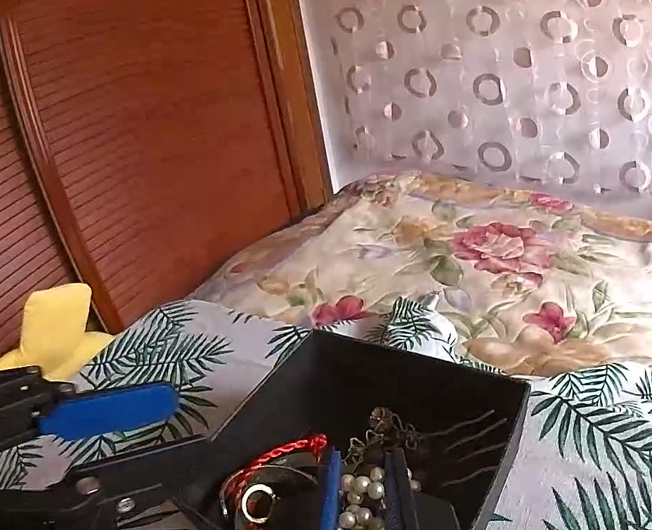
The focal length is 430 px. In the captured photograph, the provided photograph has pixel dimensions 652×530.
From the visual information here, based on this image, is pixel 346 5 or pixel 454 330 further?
pixel 346 5

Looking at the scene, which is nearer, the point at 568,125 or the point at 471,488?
the point at 471,488

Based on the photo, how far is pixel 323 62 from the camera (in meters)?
2.098

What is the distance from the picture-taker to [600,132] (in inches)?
59.78

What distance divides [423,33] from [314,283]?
58.00 inches

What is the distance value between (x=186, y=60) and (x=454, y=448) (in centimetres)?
108.1

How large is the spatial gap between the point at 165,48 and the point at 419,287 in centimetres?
82.7

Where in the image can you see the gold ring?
(258, 500)

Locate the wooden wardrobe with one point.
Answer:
(12, 92)

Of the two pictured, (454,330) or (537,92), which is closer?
(454,330)

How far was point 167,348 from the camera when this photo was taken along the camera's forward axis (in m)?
0.375

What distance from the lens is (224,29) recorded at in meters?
1.041

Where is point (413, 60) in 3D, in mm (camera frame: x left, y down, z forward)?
(-380, -984, 1855)

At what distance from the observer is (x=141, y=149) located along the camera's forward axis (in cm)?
91.8

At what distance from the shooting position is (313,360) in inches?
9.67

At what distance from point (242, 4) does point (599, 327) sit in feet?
3.933

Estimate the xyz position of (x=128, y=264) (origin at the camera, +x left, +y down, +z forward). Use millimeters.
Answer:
(452, -18, 926)

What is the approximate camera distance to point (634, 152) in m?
1.459

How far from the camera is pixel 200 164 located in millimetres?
1071
